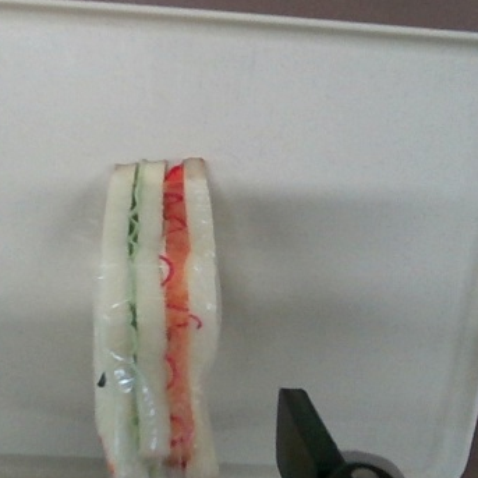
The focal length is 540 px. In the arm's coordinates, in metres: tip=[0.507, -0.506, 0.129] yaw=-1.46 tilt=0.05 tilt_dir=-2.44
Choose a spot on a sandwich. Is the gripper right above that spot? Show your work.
Sandwich: at (160, 328)
Where the gripper would land: (128, 313)
Offset right in the picture ~ 0.013 m
Offset up in the picture ~ -0.007 m
Picture right, in the arm's axes = (cos(yaw), sin(yaw)) = (cos(-1.46), sin(-1.46)) = (0.111, -0.994)
Picture up, in the arm's axes = (-sin(yaw), cos(yaw)) = (0.994, 0.111)
Move = offset right * picture right + offset up * picture up = 0.013 * (0.111, -0.994) + (-0.007) * (0.994, 0.111) = (-0.006, -0.014) m
Goal = tip + move = (0.507, -0.506) + (-0.006, -0.014) = (0.501, -0.520) m
Distance to move = sqrt((-0.006)**2 + (-0.014)**2) = 0.015 m
Lined up (within 0.02 m)? 0.015 < 0.02, so yes
